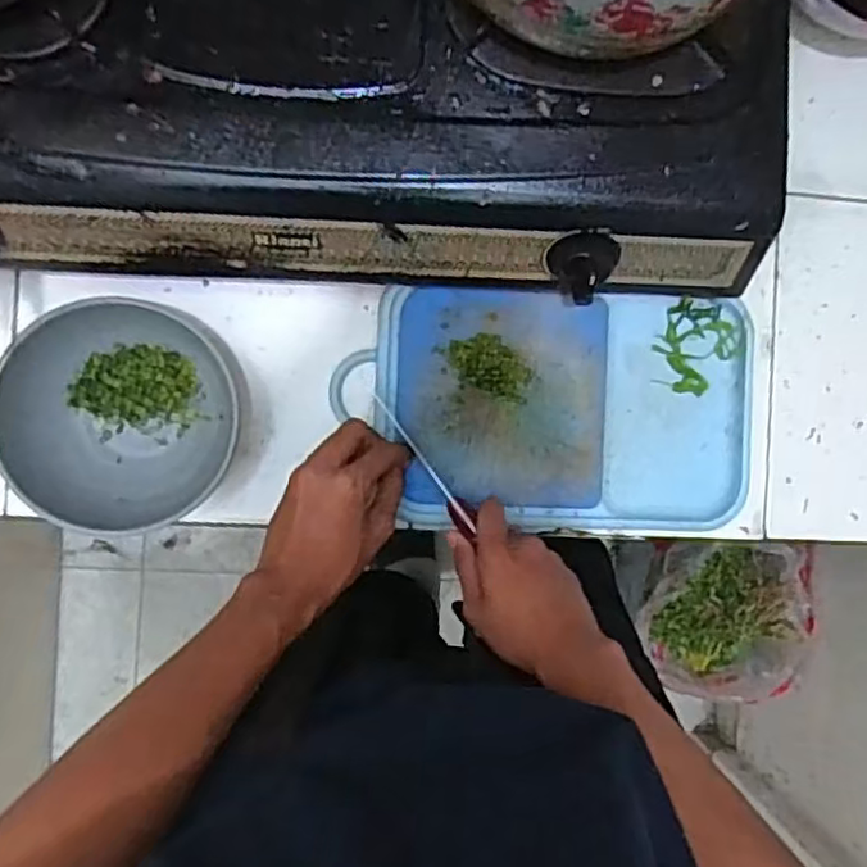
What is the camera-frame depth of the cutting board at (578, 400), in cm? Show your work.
Edge pixels: (329, 403), (752, 419)
Physical size across the view ≈ 33.9 cm
Apparent size = √((752 - 329)² + (419 - 403)²) = 423 px
Focal length ≈ 830 px
Depth = focal length × physical size / apparent size = 830 × 33.9 / 423 = 66.5 cm
